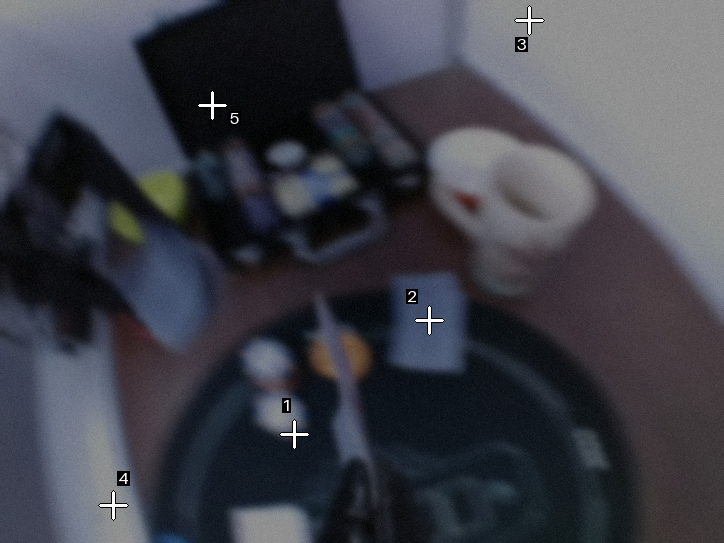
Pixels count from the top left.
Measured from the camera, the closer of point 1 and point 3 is point 1.
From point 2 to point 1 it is 6.7 inches.
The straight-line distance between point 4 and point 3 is 33.0 inches.
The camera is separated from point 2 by 14.8 inches.
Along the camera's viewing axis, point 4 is 11.7 inches out.
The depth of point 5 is 19.5 inches.
